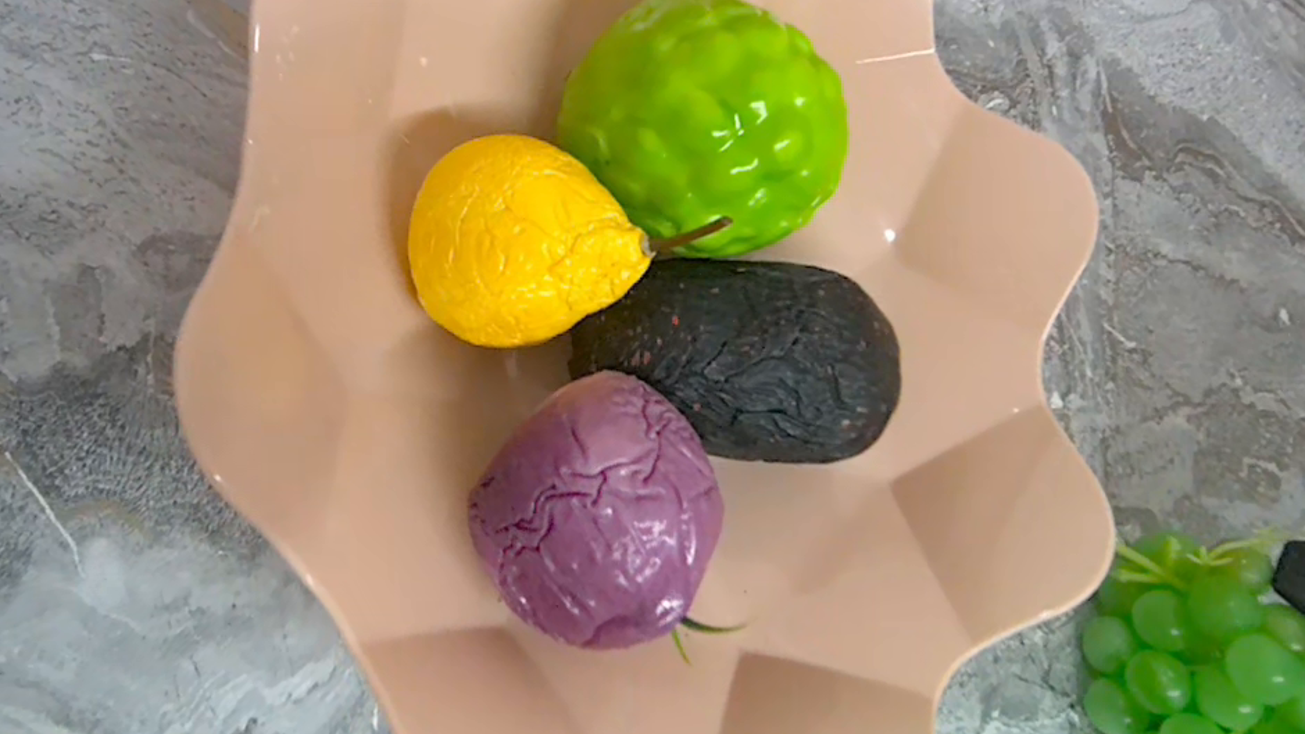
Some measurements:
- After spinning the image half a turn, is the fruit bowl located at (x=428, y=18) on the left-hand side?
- no
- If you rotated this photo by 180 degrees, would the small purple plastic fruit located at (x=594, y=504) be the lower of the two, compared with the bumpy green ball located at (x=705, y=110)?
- no
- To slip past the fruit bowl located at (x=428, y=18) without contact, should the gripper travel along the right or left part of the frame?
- right
